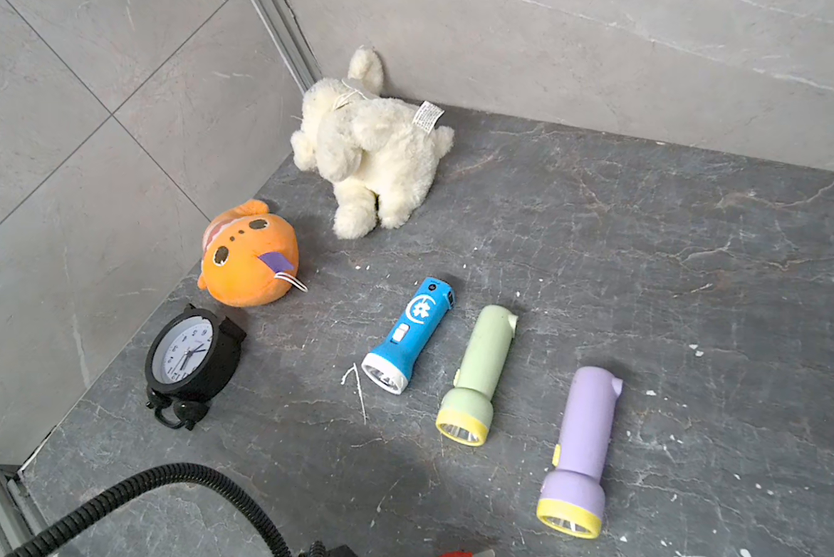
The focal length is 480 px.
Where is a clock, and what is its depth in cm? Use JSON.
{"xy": [194, 352], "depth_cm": 56.5}
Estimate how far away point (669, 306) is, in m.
0.43
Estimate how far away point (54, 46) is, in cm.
57.0
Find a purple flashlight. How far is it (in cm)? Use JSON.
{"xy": [573, 495], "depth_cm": 34.3}
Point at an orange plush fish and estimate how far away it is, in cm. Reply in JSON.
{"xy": [251, 260], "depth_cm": 53.2}
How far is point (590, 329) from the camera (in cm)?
44.5
